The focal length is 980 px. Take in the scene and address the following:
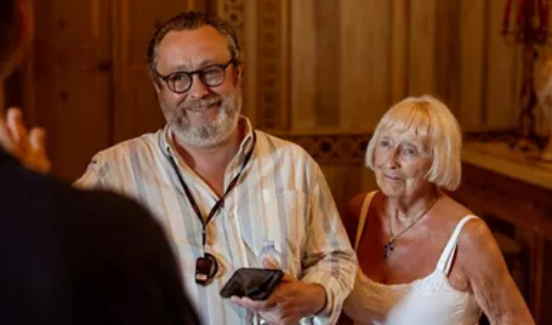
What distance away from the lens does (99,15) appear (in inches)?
244

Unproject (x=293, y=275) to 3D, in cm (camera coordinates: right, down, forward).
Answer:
(4, 26, 223)

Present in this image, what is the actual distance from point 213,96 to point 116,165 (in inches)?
11.1

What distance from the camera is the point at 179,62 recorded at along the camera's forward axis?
2212 millimetres

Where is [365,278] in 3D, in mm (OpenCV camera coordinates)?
(231, 301, 2585)

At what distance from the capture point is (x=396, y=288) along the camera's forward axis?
8.27 feet

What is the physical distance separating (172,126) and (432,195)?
2.48 ft

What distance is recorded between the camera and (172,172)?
2.23 metres

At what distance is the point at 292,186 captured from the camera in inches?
89.3

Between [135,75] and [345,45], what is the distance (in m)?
1.35

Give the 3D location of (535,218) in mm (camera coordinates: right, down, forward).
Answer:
(1136, 246, 4452)

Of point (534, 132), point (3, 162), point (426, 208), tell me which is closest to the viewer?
point (3, 162)

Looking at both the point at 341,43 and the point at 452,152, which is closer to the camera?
the point at 452,152

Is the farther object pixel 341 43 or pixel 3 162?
pixel 341 43

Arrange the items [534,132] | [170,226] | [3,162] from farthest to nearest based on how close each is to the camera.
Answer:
[534,132] > [170,226] > [3,162]

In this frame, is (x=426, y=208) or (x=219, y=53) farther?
(x=426, y=208)

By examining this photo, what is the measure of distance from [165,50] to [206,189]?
330mm

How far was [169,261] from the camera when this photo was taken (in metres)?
1.02

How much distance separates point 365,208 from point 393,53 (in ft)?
11.5

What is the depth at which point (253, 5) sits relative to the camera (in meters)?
6.00

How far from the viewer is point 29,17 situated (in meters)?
1.03

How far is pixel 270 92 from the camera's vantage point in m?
6.08

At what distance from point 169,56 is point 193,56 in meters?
0.06
